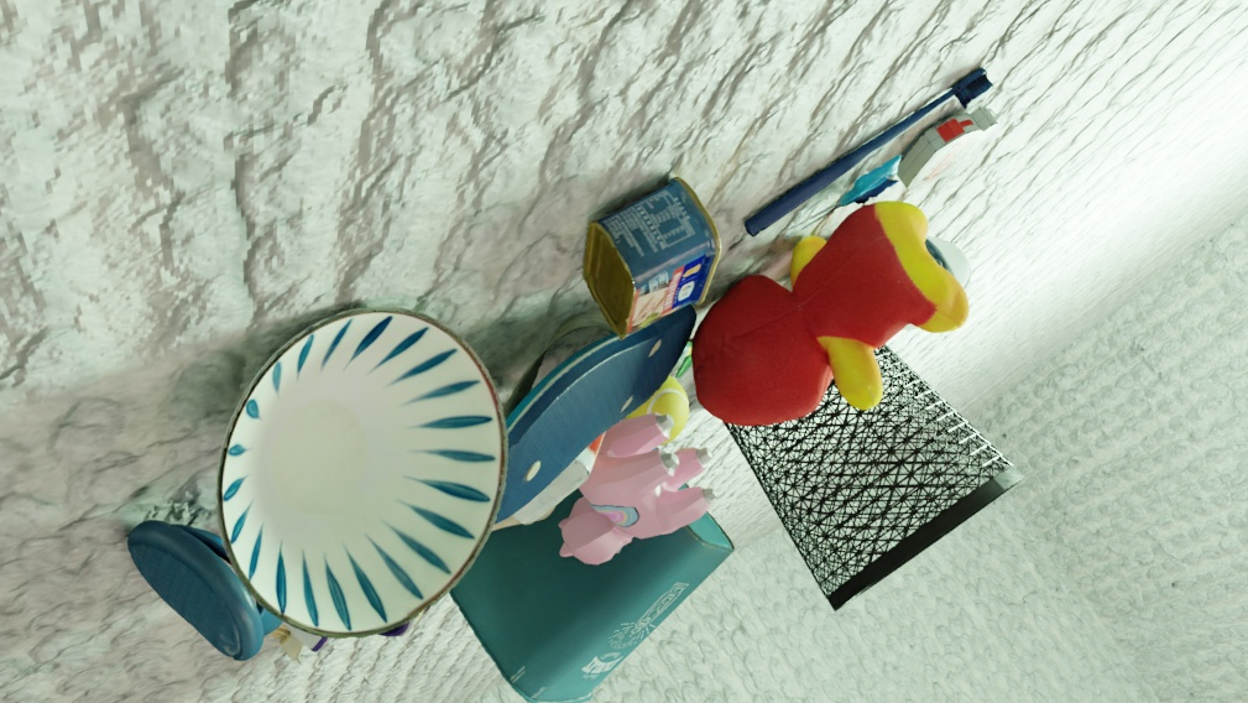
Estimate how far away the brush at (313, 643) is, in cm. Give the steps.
Opposite edges: (271, 638), (556, 505)
Real size parallel to the image plane ≈ 26.3 cm
Apparent size = √((556 - 271)² + (638 - 505)²) = 315 px
Focal length ≈ 1130 px
Depth = focal length × real size / apparent size = 1130 × 26.3 / 315 = 94.3 cm
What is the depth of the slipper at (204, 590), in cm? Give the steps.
Opposite edges: (136, 526), (260, 650)
Real size parallel to the image plane ≈ 11.1 cm
Apparent size = √((260 - 136)² + (650 - 526)²) = 175 px
Depth = focal length × real size / apparent size = 1130 × 11.1 / 175 = 71.7 cm
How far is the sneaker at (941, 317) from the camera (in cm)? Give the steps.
Opposite edges: (789, 278), (964, 293)
Real size parallel to the image plane ≈ 15.2 cm
Apparent size = √((964 - 789)² + (293 - 278)²) = 176 px
Depth = focal length × real size / apparent size = 1130 × 15.2 / 176 = 97.6 cm
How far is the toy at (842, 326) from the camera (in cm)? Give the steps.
Opposite edges: (703, 408), (948, 270)
Real size parallel to the image plane ≈ 21.2 cm
Apparent size = √((948 - 703)² + (408 - 270)²) = 281 px
Depth = focal length × real size / apparent size = 1130 × 21.2 / 281 = 85.3 cm
